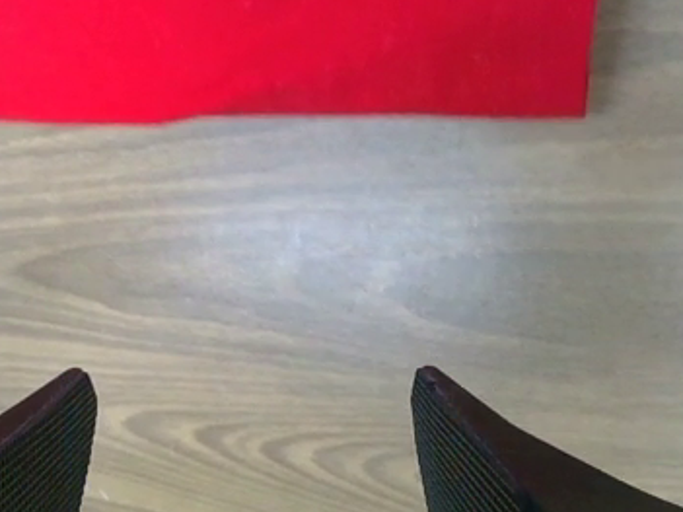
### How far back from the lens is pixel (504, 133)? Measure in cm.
21.3

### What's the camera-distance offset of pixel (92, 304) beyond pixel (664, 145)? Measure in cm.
9.5

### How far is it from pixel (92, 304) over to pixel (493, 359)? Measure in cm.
15.6

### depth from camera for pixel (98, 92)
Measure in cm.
25.7

